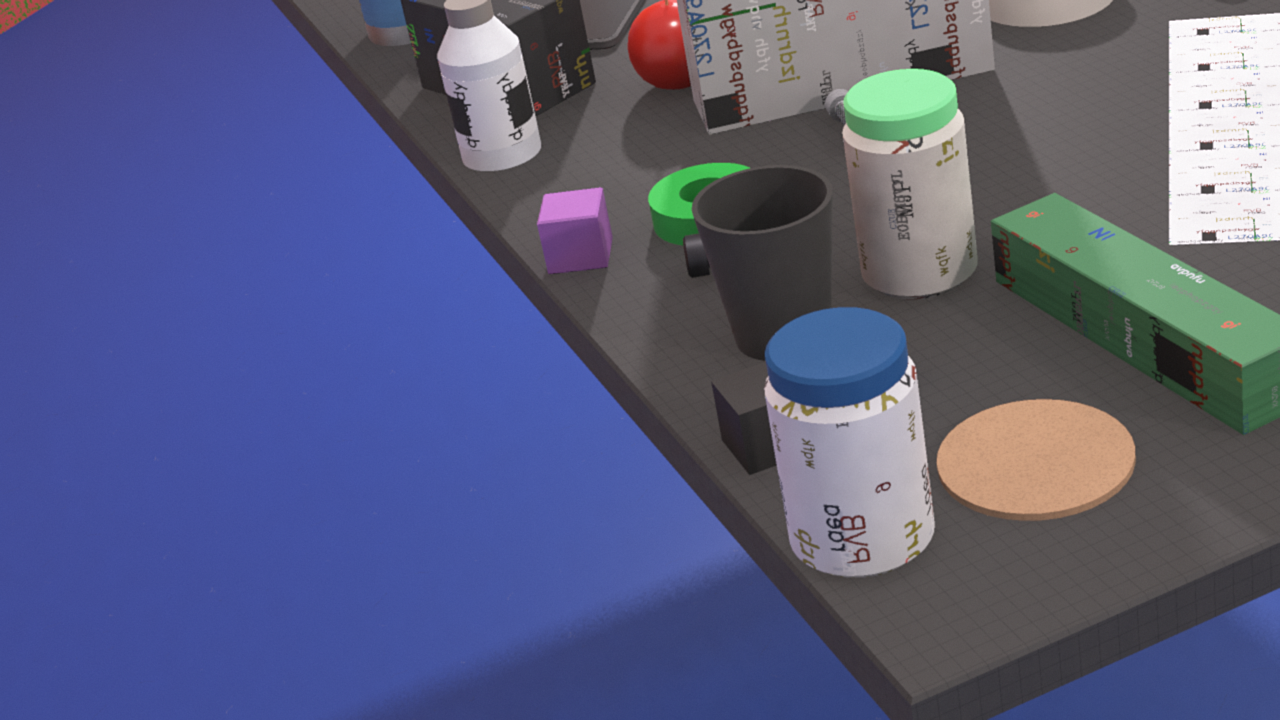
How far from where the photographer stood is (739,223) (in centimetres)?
112.3

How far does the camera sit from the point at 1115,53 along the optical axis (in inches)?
53.29

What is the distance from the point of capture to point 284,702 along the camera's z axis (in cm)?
200.6

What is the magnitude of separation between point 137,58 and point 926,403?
273.3 cm

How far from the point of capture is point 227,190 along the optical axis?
3.021 m

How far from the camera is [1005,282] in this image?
112.8 cm

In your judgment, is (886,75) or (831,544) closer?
(831,544)

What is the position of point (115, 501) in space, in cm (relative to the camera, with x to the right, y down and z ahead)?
(-60.0, 16.2, 236.3)

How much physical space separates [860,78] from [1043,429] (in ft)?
1.346

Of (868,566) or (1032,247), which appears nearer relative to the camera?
(868,566)

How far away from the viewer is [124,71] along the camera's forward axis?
3.493 metres

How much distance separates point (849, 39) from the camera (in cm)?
133.6

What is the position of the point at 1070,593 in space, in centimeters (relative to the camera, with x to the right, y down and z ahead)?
(18.9, 10.3, 90.7)

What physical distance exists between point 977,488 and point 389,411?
1.519 metres

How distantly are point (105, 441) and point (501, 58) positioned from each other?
130.9 cm

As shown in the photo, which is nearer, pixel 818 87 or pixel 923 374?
pixel 923 374

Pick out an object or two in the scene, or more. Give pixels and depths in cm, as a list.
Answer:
- jar (909, 183): 109.2 cm
- coaster (1036, 459): 98.8 cm

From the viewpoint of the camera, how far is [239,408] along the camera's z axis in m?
2.491
